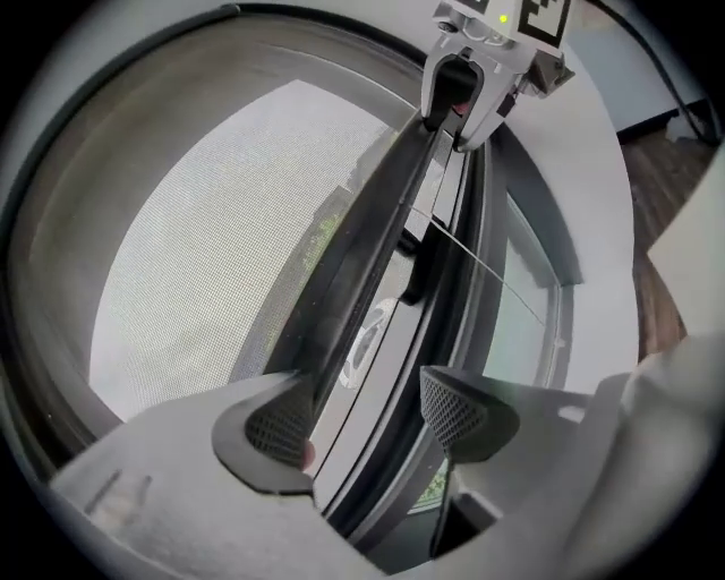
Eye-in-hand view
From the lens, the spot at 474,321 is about 15.1 cm away.
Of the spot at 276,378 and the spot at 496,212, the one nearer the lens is the spot at 276,378.
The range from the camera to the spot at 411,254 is 18.2 cm.
